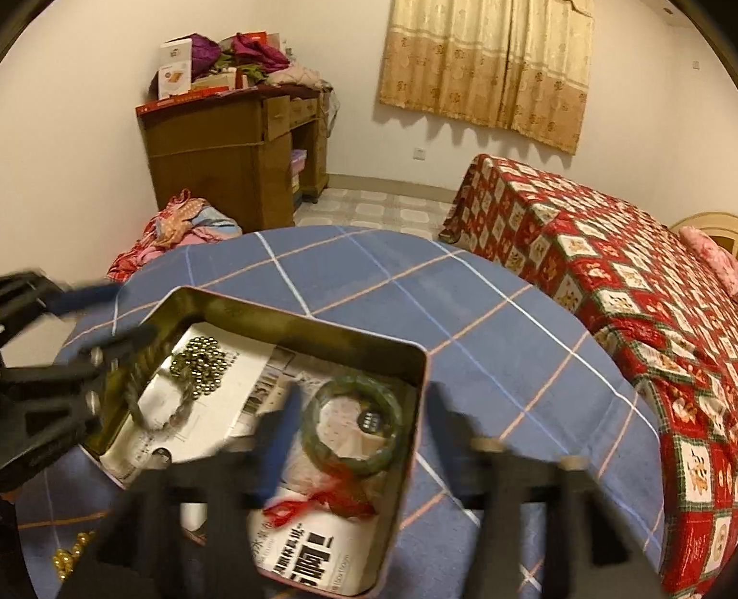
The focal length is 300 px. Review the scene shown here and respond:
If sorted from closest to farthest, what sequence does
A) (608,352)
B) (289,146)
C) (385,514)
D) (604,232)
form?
1. (385,514)
2. (608,352)
3. (604,232)
4. (289,146)

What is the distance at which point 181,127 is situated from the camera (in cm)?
84.4

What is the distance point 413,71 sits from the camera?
1.521 m

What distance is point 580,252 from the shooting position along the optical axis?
465 mm

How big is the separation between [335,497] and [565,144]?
2.500 meters

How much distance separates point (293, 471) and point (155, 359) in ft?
0.463

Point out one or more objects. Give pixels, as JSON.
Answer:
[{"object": "red cord", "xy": [316, 505]}]

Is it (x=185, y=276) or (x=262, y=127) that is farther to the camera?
(x=262, y=127)

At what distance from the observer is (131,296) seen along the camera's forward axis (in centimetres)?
23.9

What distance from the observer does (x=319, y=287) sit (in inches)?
11.22

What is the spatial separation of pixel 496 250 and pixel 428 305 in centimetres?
73.3

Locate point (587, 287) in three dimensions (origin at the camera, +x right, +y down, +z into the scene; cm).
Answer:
(37.6, -2.5, 40.4)

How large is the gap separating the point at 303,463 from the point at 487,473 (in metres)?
0.134

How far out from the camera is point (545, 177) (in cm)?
96.9

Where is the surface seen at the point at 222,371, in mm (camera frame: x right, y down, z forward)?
(-112, 54, 200)

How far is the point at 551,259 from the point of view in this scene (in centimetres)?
54.6

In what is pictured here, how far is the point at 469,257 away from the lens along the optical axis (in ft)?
1.127

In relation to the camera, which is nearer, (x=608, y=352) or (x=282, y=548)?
(x=282, y=548)
